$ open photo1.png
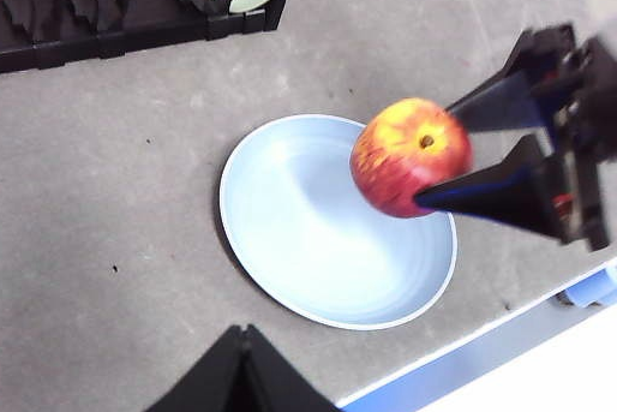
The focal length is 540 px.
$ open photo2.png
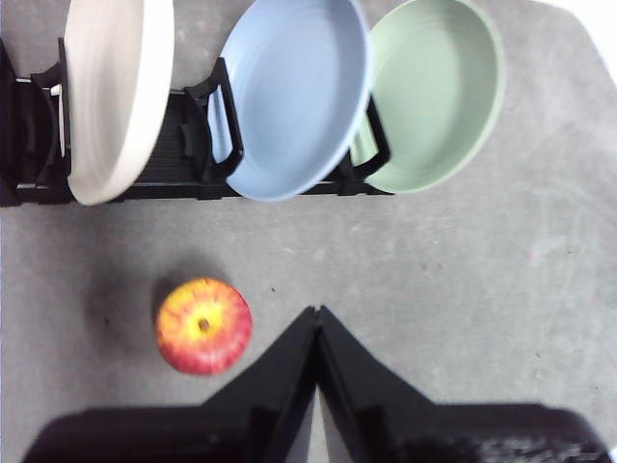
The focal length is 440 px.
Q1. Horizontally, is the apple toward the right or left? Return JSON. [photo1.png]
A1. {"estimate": "right"}

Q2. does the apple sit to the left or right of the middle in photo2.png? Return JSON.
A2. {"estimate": "left"}

